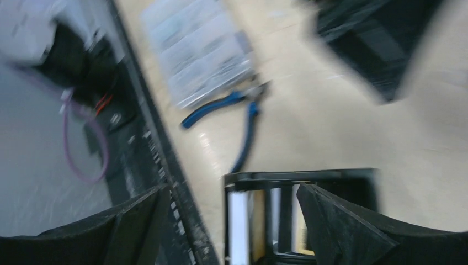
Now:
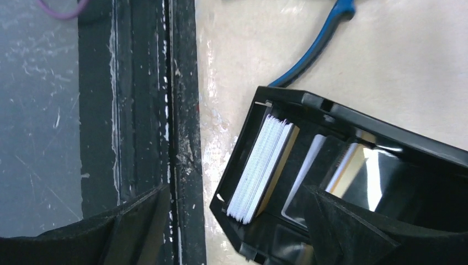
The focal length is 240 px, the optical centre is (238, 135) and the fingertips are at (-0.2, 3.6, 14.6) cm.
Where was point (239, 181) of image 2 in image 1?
[232, 240]
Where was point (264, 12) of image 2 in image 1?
[212, 128]
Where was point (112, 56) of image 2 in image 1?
[131, 193]
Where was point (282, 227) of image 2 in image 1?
[281, 263]
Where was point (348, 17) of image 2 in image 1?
[257, 114]
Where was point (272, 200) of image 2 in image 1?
[266, 245]
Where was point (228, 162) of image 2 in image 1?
[224, 231]
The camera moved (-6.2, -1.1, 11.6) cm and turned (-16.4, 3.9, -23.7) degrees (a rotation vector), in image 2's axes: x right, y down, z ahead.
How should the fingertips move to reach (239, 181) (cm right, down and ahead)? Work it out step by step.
Match in image 1: (232, 240)
Lens distortion: small
Corrected for the turn = (232, 240) rotated by (16.4, -3.9, 23.7) degrees = (191, 154)
Shift in x = 191 − 239 = -48 px
Pixels from centre = 191 − 238 = -47 px
Depth = (focal length × move right − pixels from centre × move ahead) ÷ shift = (240 × (-6.2) − (-47) × 11.6) ÷ (-48) = (-1488 − (-545.2)) ÷ (-48) = -942.8 ÷ (-48) = 19.6 cm
Right of the camera = (x − centre x) × depth ÷ focal length = (239 − 238) × 19.6 ÷ 240 = 0.1 cm
Down from the camera = (y − centre y) × depth ÷ focal length = (181 − 135) × 19.6 ÷ 240 = 3.8 cm
From the fingertips = (right, down, depth) − fingertips = (0.1, 3.8, 19.6) − (-0.2, 3.6, 14.6) = (0.3, 0.2, 5.0) cm
Between the fingers? no
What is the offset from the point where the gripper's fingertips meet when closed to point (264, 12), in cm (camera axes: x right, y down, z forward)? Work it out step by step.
Match in image 1: (212, 128)
Lens distortion: small
Corrected for the turn = (212, 128) rotated by (16.4, -3.9, 23.7) degrees = (214, 44)
Shift in x = 214 − 264 = -50 px
Pixels from centre = 214 − 238 = -24 px
Depth = (focal length × move right − pixels from centre × move ahead) ÷ shift = (240 × (-6.2) − (-24) × 11.6) ÷ (-50) = (-1488 − (-278.4)) ÷ (-50) = -1209.6 ÷ (-50) = 24.2 cm
Right of the camera = (x − centre x) × depth ÷ focal length = (264 − 238) × 24.2 ÷ 240 = 2.6 cm
Down from the camera = (y − centre y) × depth ÷ focal length = (12 − 135) × 24.2 ÷ 240 = -12.4 cm
From the fingertips = (right, down, depth) − fingertips = (2.6, -12.4, 24.2) − (-0.2, 3.6, 14.6) = (2.8, -16.0, 9.6) cm
Between the fingers? no
